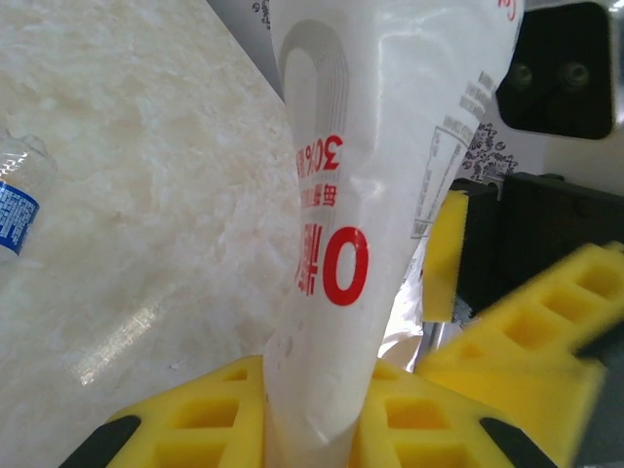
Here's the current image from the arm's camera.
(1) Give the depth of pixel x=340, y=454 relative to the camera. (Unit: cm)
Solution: 6.6
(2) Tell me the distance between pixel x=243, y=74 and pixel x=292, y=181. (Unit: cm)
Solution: 19.5
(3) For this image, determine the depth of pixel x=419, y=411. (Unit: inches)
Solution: 2.8
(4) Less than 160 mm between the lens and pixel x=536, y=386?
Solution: Yep
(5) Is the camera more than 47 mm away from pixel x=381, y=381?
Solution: Yep
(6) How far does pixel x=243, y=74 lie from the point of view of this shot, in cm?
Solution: 61.2
